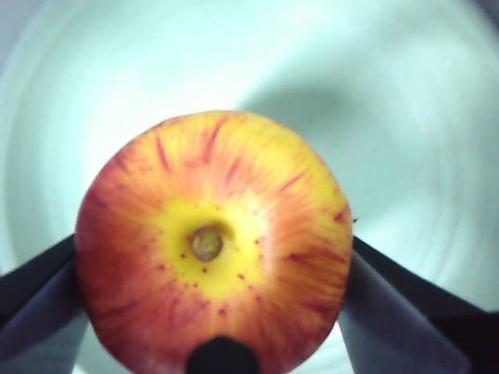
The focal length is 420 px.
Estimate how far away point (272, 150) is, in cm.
9.0
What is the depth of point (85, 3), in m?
0.18
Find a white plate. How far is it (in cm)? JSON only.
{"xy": [332, 33], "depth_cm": 16.3}
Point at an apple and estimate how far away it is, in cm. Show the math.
Position in the image: (215, 223)
Opposite edges: (75, 243), (351, 241)
Size in pixels = √((351 - 75)² + (243 - 241)²) = 276 px
Actual size ≈ 6.2 cm
Depth = focal length × actual size / size in pixels = 420 × 6.2 / 276 = 9.4 cm
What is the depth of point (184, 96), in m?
0.18
